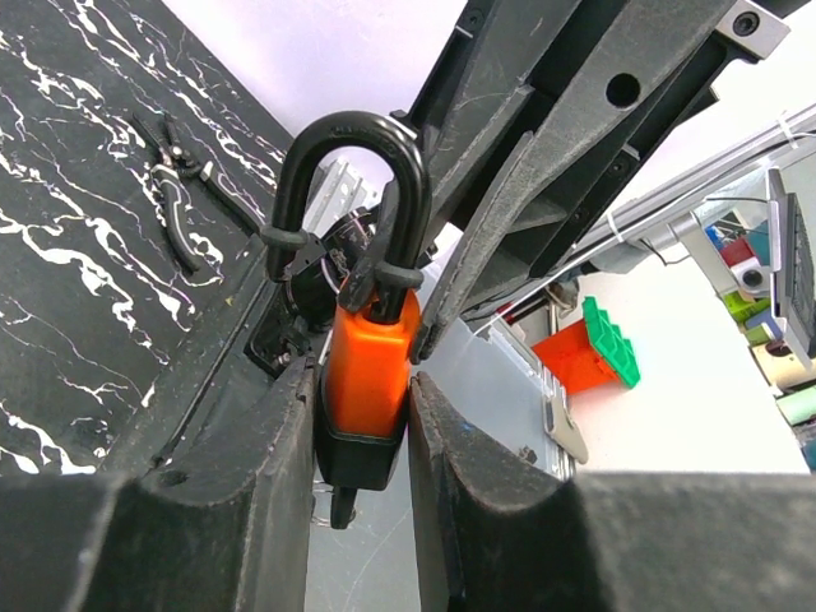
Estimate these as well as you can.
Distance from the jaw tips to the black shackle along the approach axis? Looks like 1.4 centimeters.
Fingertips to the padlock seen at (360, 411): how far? It's 1.8 centimeters.
